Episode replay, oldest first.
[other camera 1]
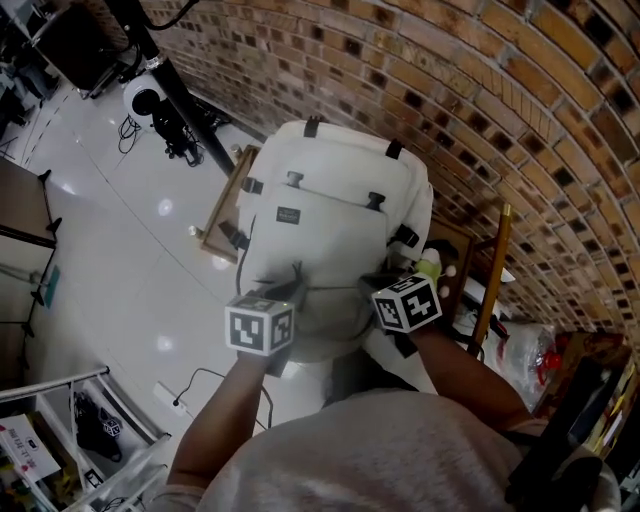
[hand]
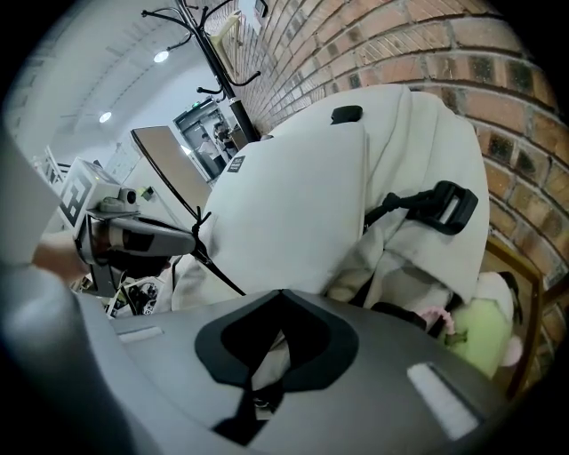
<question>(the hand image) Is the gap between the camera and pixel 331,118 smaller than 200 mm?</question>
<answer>yes</answer>
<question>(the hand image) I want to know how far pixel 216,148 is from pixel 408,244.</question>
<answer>around 5065 mm</answer>
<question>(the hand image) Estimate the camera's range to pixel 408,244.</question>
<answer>around 68 mm</answer>
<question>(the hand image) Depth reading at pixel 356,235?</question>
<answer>around 69 mm</answer>
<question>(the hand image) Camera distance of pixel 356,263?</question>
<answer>around 85 mm</answer>
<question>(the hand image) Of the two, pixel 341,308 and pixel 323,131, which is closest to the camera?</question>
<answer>pixel 341,308</answer>
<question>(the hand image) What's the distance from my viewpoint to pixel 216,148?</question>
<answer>around 3793 mm</answer>
